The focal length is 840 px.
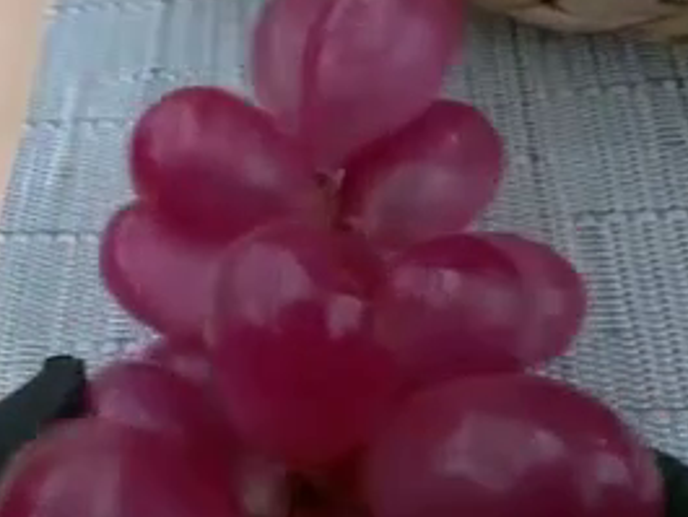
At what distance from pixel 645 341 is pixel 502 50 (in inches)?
2.24

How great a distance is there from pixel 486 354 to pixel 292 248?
0.85 inches

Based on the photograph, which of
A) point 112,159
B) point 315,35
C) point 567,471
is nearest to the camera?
point 567,471

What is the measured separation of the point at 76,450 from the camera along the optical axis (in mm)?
67

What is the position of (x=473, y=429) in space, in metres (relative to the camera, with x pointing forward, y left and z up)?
(0.073, -0.010, -0.014)

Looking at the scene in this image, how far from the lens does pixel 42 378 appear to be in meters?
0.094

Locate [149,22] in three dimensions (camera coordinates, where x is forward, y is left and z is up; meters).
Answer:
(0.166, 0.039, 0.048)

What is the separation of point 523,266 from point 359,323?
0.067 feet

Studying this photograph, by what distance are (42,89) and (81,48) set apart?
0.040ft

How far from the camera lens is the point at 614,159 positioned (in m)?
0.142

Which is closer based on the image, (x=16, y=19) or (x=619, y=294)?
(x=619, y=294)

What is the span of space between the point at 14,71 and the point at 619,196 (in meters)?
0.114

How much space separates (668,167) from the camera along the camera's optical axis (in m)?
0.140

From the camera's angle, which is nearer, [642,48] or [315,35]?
[315,35]

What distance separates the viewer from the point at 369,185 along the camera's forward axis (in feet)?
0.318

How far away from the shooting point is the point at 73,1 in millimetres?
171

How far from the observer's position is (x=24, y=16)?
17.0 cm

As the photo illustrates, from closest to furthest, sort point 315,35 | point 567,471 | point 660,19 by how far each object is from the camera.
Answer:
point 567,471
point 315,35
point 660,19

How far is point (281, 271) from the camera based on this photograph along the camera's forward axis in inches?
3.03

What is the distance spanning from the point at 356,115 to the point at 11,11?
0.362 feet

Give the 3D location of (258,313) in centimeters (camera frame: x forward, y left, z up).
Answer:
(7.6, 0.8, -0.5)

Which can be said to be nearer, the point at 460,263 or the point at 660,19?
the point at 460,263

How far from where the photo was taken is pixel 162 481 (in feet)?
0.215
